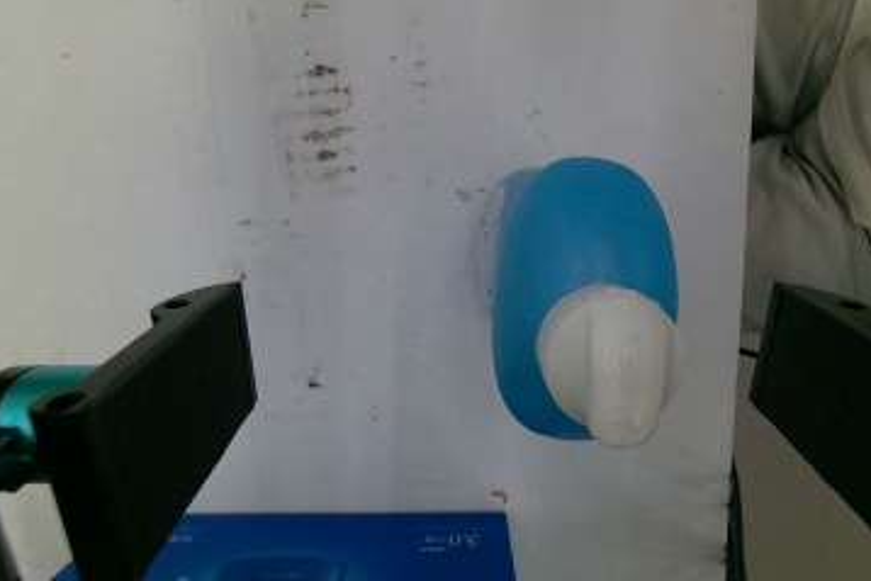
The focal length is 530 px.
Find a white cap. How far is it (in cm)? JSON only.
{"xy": [607, 339], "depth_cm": 11.5}
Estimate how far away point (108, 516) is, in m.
0.062
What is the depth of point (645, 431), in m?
0.114
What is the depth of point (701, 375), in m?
0.321
